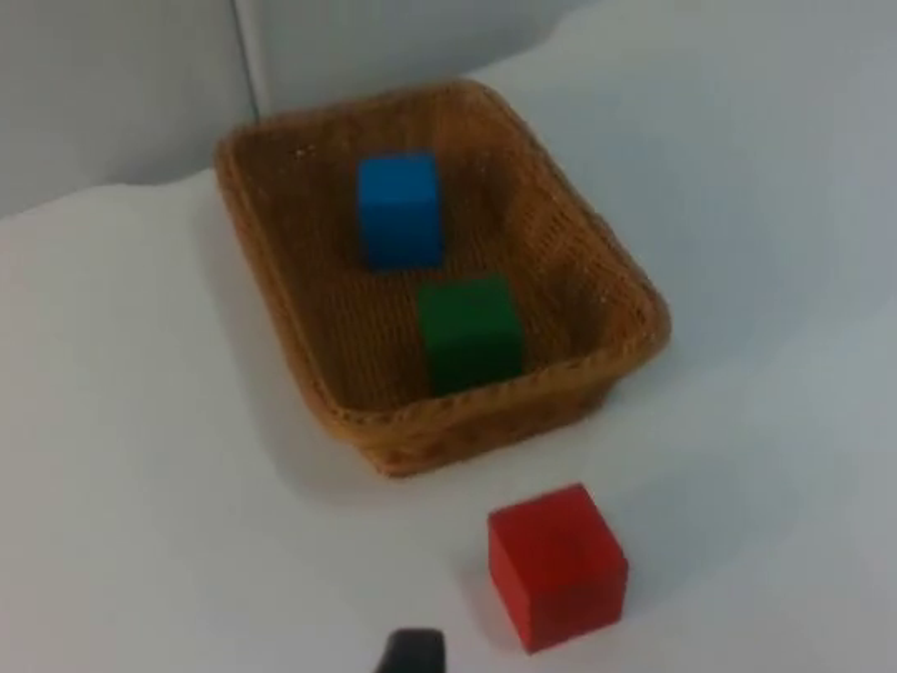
**Question:** How wide is the red cube at (560, 567) where the fingers would close on it? Tell me briefly.
**Answer:** Somewhere near 6.4 centimetres.

**Question:** Guess how far the red cube at (560, 567) is from the lens. Tell me briefly.
**Answer:** Estimated at 44.9 centimetres.

